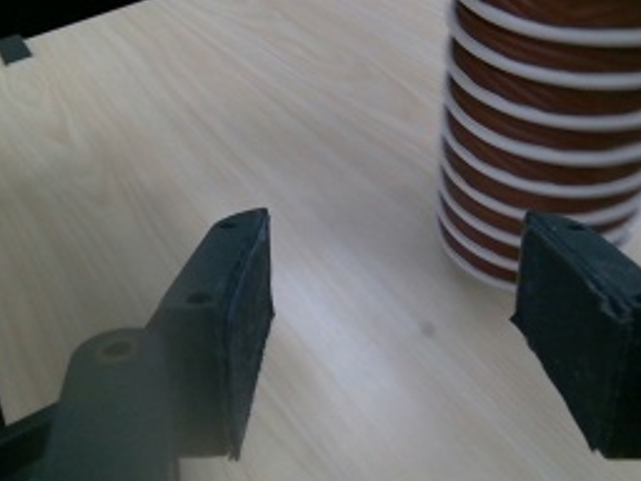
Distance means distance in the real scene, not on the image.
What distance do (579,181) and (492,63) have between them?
52mm

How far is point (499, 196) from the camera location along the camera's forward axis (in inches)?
7.91

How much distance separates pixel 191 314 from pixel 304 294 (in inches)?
6.65

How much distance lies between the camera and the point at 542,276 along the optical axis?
0.095 m

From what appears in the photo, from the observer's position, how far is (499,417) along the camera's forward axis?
0.195 m

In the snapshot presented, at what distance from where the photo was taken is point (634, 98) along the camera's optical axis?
0.521 feet

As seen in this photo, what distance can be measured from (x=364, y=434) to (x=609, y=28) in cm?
15.1

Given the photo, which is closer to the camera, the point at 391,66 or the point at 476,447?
the point at 476,447

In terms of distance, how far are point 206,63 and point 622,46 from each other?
1.005 feet

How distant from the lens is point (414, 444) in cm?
19.2

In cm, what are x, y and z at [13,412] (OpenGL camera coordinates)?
(-11.8, -6.6, -21.7)

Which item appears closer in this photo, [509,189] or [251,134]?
[509,189]

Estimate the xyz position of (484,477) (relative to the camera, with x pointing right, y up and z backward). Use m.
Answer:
(0.055, -0.079, -0.181)

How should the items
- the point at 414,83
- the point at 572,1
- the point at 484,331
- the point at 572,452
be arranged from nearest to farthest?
the point at 572,1 < the point at 572,452 < the point at 484,331 < the point at 414,83

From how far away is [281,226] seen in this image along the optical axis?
0.894 ft

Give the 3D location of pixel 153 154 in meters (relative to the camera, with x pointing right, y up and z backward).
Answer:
(-0.098, 0.051, -0.324)

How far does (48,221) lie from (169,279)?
8.6 cm

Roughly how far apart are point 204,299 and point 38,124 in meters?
0.338

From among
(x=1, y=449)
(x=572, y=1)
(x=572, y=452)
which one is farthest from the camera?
(x=572, y=452)

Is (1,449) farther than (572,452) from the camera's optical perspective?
No

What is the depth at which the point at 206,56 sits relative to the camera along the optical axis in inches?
15.76

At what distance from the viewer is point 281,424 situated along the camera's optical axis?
0.202 meters

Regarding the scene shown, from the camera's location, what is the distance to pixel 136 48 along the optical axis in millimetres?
419
